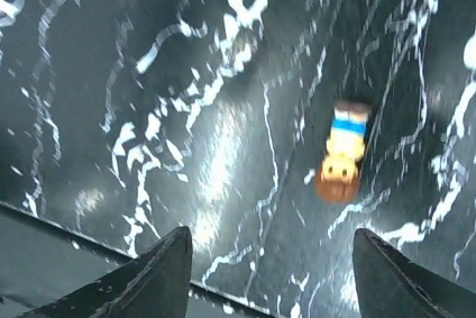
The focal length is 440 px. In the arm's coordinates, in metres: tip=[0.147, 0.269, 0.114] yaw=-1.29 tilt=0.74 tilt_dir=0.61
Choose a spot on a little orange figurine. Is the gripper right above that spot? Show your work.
Little orange figurine: pixel (336, 176)
Where the gripper would land: (318, 193)
Gap right in the image ≈ 0.009 m
Gap up in the image ≈ 0.008 m
Image right, in the arm's axes = (cos(yaw), sin(yaw)) = (cos(-1.29), sin(-1.29)) = (0.277, -0.961)
Image up, in the arm's axes = (-sin(yaw), cos(yaw)) = (0.961, 0.277)
Move = gap right * image right + gap up * image up = 0.009 * (0.277, -0.961) + 0.008 * (0.961, 0.277) = (0.010, -0.006) m
New position = tip + move = (0.147, 0.269) + (0.010, -0.006) = (0.157, 0.263) m
Length of the move = sqrt(0.010^2 + (-0.006)^2) = 0.012 m
Lined up (within 0.02 m)? 0.012 < 0.02, so yes
